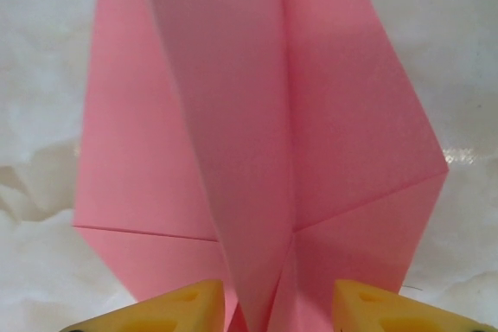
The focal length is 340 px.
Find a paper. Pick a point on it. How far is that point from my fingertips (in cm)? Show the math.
Where the fingertips would meet: at (279, 295), depth ≈ 9.3 cm
Paper: at (258, 137), depth ≈ 10.5 cm
Forward = object depth - fingertip depth = 10.5 - 9.3 = 1.2 cm
Right of the fingertips ≈ -0.6 cm
Down from the fingertips ≈ -4.5 cm
Straight-line distance = √(forward² + right² + down²) = √(1.2² + (-0.6)² + (-4.5)²) = 4.7 cm
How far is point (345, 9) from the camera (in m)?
0.107
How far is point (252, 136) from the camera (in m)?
0.104
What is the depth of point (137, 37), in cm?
11.0
